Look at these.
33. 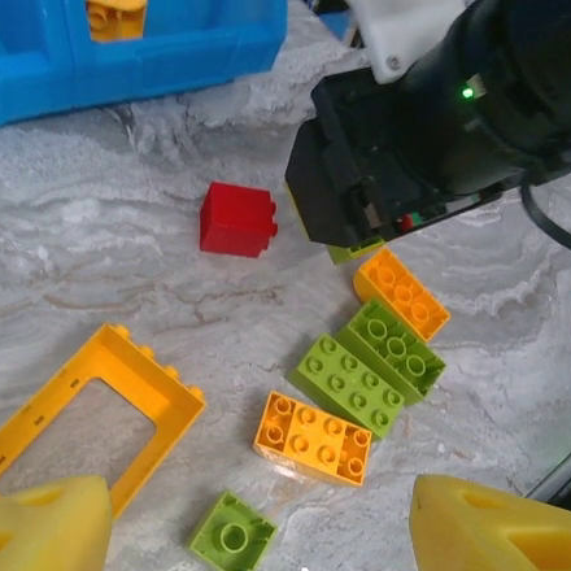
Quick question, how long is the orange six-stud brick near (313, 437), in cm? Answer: 6.1
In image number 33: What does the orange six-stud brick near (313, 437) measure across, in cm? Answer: 3.5
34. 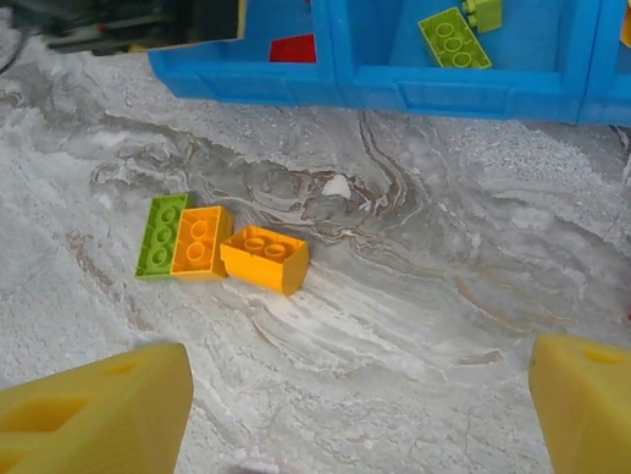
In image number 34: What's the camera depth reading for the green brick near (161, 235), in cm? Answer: 34.5
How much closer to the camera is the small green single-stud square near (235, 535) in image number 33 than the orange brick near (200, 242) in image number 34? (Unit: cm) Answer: 8.3
